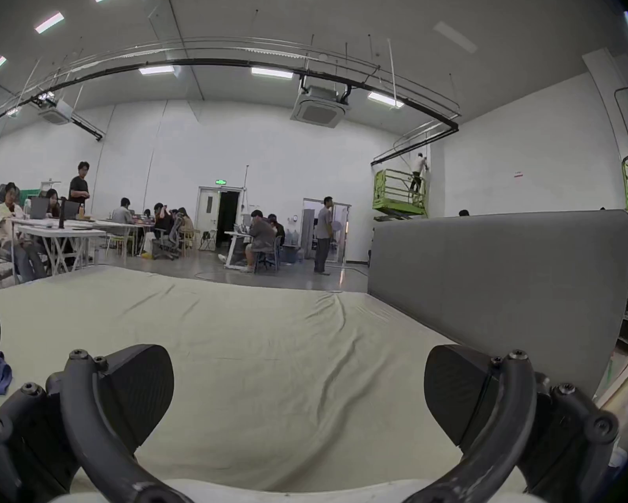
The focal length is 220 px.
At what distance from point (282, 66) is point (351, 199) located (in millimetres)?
5264

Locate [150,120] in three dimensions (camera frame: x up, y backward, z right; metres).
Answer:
(4.613, -5.605, -5.772)

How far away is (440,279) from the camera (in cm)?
89.2

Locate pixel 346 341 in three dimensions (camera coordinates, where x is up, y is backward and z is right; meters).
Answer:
(-0.328, -0.778, 0.121)

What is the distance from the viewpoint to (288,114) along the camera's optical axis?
22.618ft

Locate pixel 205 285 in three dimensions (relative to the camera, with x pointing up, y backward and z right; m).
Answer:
(-0.214, -1.225, -0.643)

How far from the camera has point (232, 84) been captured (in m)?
5.370

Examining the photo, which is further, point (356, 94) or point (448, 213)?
point (448, 213)

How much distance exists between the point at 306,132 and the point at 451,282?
25.157 feet

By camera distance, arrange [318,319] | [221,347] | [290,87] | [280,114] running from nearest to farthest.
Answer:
[221,347], [318,319], [290,87], [280,114]

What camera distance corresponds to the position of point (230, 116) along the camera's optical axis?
251.78 inches

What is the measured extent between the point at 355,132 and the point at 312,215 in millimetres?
3628

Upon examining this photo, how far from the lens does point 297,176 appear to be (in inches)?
283.39

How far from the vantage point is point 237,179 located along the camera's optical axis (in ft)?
22.013

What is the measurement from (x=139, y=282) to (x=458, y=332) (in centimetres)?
159.1

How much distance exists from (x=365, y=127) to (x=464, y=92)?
13.239 ft

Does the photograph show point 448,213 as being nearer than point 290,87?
No

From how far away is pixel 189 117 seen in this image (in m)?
6.012

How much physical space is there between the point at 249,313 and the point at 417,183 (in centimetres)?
763.6

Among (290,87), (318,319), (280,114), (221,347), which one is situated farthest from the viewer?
(280,114)

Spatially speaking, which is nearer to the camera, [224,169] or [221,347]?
[221,347]

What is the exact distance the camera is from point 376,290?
1461mm

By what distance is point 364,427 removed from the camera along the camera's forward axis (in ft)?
1.182
